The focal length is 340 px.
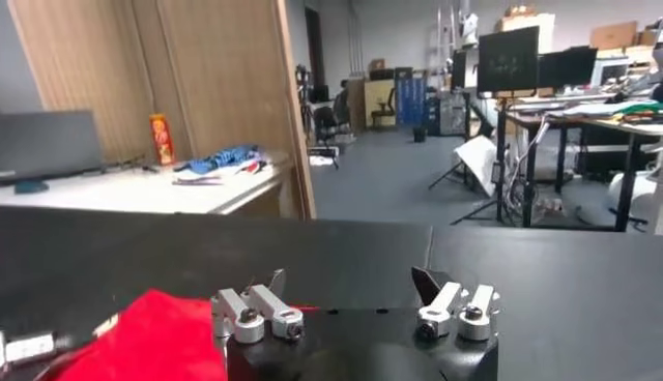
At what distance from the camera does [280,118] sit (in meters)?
1.50

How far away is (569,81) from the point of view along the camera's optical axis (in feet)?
10.55

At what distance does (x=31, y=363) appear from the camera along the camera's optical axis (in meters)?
0.35

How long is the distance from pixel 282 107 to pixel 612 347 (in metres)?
1.37

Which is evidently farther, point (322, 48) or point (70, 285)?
point (322, 48)

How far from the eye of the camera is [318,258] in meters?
0.52

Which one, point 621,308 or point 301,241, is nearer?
point 621,308

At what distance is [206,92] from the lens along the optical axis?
1.49 meters

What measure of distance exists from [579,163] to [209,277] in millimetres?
3785

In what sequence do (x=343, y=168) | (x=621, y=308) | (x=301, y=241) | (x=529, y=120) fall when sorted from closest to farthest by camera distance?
(x=621, y=308), (x=301, y=241), (x=529, y=120), (x=343, y=168)

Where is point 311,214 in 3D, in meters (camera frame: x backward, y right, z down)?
(-1.176, -0.078, 0.064)

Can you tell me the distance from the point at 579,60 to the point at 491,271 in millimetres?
3673

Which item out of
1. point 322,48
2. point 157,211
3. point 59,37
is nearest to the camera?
point 157,211

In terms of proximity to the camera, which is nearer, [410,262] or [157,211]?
[410,262]

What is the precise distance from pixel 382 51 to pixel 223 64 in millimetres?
5814

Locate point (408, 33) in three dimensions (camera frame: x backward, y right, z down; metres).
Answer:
(-6.483, 1.425, -3.103)

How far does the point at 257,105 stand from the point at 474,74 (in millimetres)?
1918

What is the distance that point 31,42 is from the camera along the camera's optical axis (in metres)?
1.55

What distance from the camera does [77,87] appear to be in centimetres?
166.6

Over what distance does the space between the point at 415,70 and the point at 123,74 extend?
5.88 metres

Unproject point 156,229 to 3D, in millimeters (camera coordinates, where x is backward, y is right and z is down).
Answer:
(-700, -365, 68)

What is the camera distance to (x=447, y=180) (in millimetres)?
3527

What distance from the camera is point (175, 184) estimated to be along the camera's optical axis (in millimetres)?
1080
